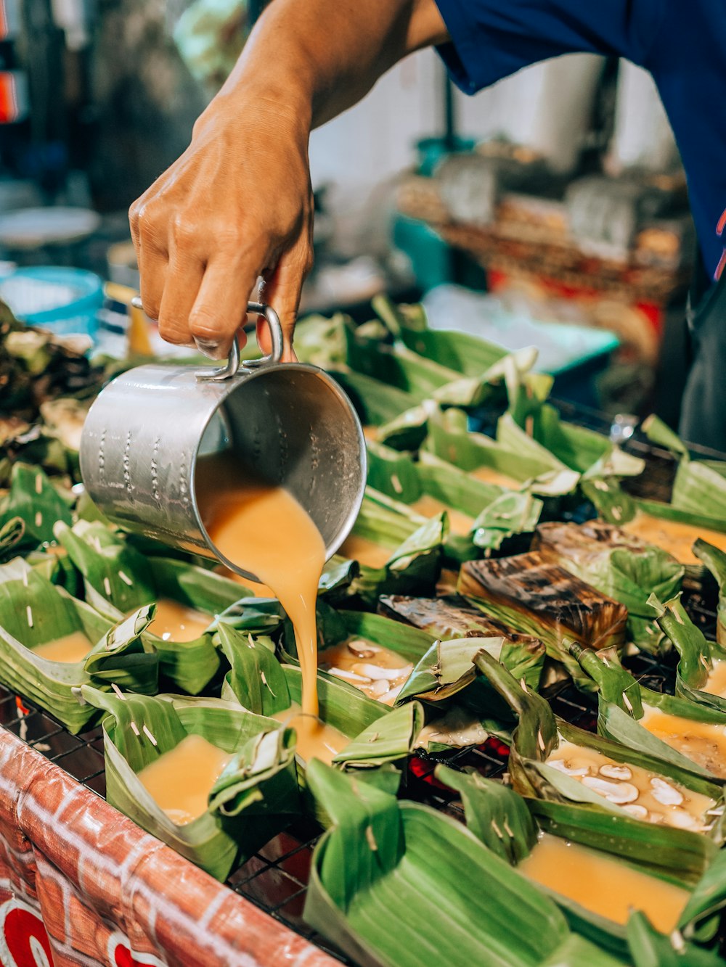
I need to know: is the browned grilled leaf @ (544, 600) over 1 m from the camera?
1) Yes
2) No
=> 2)
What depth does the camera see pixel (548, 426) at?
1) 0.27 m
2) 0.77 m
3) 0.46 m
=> 2)
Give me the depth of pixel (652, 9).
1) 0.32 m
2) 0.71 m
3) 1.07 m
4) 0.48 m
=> 2)
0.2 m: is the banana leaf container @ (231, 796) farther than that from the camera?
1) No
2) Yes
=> 2)
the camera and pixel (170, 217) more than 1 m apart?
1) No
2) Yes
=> 1)
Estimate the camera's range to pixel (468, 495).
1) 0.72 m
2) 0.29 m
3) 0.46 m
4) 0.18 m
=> 1)
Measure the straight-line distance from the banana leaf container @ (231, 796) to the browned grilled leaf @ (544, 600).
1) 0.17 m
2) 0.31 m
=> 1)
